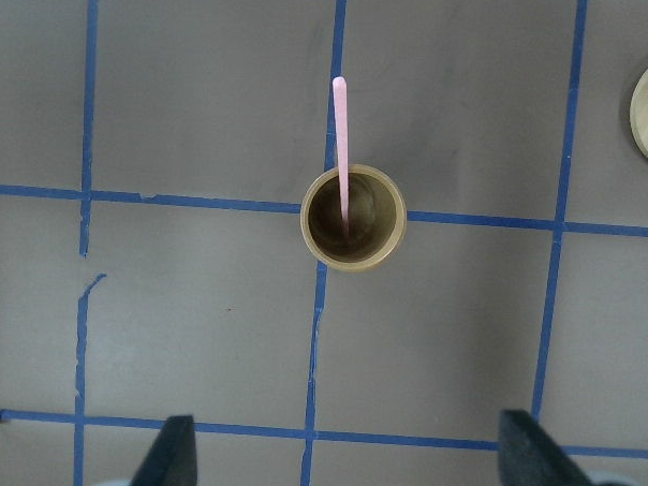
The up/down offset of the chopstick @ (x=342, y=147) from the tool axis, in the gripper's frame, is 10.2 cm up.
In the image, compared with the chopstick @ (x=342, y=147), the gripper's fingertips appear lower.
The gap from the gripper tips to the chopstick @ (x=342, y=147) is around 21.7 cm.
